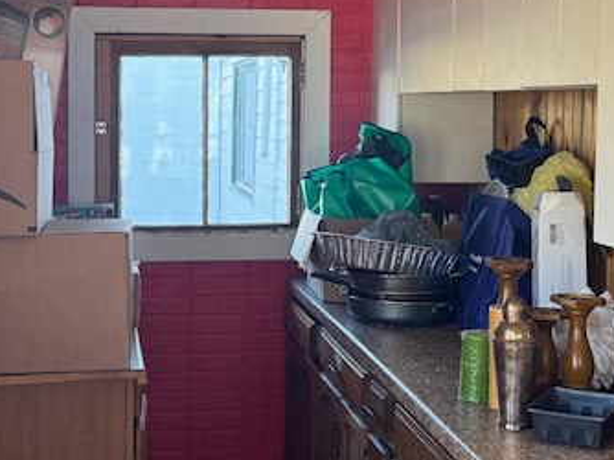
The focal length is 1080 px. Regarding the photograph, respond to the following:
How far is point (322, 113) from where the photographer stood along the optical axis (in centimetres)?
422

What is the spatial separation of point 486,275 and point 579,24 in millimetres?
885

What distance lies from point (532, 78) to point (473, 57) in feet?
1.43

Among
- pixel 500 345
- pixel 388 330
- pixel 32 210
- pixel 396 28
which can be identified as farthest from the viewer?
pixel 396 28

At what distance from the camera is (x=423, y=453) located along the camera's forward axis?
2.41 metres

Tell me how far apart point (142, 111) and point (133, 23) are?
0.35 m

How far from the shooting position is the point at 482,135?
3.77 metres

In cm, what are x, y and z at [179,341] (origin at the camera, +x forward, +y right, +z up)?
(423, -50, -43)

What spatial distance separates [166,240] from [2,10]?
1073 mm

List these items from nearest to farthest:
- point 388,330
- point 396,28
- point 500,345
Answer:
point 500,345
point 388,330
point 396,28

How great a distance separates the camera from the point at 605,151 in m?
2.21

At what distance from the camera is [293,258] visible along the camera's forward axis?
406 cm

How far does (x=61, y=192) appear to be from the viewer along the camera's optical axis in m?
4.09

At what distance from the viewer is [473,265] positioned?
312 cm

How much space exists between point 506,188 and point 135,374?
3.87 feet

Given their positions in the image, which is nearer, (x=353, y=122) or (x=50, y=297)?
(x=50, y=297)

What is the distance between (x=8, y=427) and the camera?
9.78ft

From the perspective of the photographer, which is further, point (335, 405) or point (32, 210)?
point (335, 405)

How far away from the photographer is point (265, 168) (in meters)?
4.31

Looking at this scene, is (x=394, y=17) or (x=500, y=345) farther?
(x=394, y=17)

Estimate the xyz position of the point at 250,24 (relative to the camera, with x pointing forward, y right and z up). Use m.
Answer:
(4.14, -0.22, 0.80)

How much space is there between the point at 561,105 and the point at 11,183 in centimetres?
156

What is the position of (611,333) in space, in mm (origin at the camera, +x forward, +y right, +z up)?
(2347, 653, -221)
